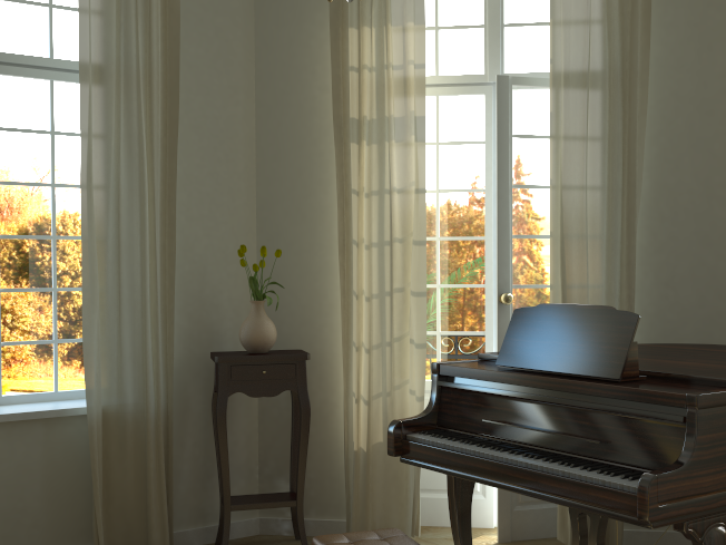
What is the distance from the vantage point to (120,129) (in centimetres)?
532

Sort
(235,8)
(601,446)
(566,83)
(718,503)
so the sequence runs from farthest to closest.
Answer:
(235,8)
(566,83)
(601,446)
(718,503)

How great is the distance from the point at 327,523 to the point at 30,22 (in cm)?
328

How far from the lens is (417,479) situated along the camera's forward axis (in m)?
5.54

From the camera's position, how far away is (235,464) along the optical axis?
5.87 m

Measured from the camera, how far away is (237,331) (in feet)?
19.3

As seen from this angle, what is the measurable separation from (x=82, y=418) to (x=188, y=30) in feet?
7.35

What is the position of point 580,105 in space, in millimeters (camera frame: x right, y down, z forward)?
(1196, -917, 5379)

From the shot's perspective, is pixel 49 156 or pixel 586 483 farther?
pixel 49 156

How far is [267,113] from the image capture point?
5.93 meters

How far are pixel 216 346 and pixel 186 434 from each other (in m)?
0.53

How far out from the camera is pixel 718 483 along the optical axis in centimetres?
334

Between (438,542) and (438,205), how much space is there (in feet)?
6.57

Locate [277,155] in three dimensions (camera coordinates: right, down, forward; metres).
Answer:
(-0.50, -0.69, 5.92)

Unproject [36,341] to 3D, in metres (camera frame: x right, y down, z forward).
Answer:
(-1.80, 0.38, 5.56)

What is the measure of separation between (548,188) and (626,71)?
81 centimetres

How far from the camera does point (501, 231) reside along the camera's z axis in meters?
5.63

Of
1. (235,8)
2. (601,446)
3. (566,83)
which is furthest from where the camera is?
(235,8)

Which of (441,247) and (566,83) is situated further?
(441,247)

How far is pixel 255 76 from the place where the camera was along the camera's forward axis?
5944mm

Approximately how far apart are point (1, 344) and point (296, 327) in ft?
5.31

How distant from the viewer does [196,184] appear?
5.74m

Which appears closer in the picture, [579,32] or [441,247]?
[579,32]
